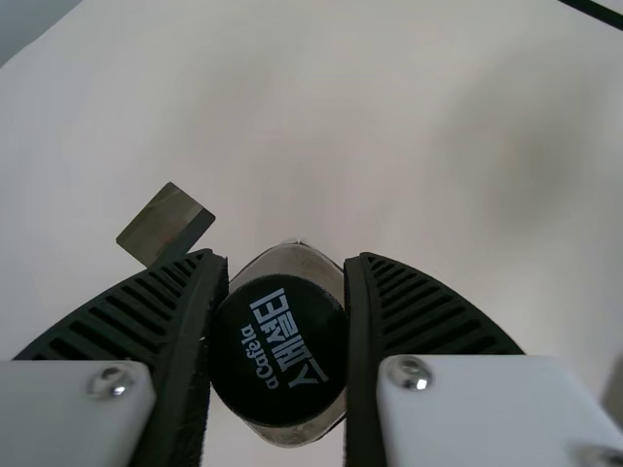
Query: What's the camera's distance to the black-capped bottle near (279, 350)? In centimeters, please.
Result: It's about 9.8 cm away.
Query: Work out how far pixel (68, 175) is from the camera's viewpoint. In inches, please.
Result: Approximately 12.1 in.
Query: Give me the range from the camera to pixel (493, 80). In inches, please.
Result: It's roughly 12.9 in from the lens.
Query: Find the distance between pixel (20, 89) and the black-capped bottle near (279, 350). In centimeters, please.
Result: Roughly 37.6 cm.
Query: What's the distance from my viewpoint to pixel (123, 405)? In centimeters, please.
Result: I'd estimate 6.0 cm.
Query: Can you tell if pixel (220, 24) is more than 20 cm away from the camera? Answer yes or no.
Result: Yes
